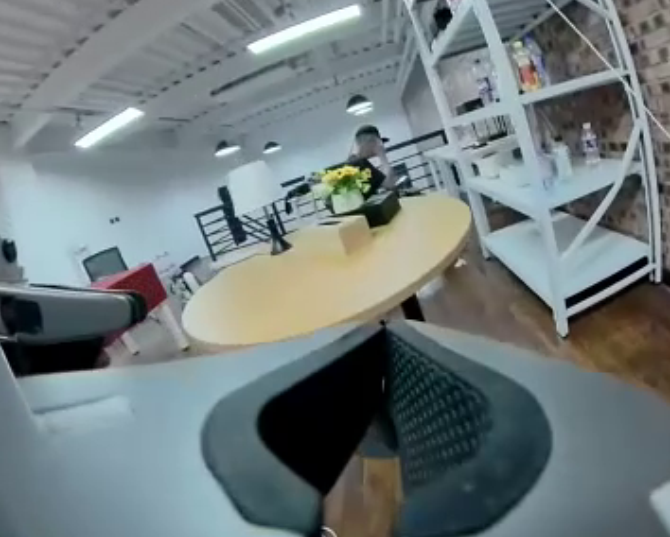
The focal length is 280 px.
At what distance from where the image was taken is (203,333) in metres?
0.670

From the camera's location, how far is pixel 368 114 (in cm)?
404.6

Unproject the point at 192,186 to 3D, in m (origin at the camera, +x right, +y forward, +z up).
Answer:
(-2.531, 4.705, 1.299)

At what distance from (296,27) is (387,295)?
258.7 cm

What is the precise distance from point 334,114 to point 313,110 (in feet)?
1.138

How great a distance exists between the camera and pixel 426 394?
0.088 metres

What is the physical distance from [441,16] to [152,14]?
2.179 m

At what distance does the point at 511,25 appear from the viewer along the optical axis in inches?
35.09

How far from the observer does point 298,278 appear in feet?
2.564

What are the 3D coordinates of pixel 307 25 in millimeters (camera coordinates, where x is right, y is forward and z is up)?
(-343, 1936, 2098)

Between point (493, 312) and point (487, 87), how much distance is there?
109.3cm

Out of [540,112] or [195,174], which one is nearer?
[540,112]

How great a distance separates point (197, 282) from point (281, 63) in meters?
2.895

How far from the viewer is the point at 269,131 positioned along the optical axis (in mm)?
4298

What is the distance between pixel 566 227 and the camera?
1296mm

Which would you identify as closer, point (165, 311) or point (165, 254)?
point (165, 311)

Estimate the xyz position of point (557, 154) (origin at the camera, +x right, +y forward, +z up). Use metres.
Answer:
(0.841, 0.806, 0.391)

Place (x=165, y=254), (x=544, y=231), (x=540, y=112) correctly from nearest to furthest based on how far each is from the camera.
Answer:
1. (x=544, y=231)
2. (x=540, y=112)
3. (x=165, y=254)

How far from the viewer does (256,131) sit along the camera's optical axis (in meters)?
4.341

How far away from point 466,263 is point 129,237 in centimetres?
451.3

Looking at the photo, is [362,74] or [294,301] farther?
[362,74]

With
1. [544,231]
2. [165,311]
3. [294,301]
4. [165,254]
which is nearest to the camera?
[294,301]

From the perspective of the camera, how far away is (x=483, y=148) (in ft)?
5.383
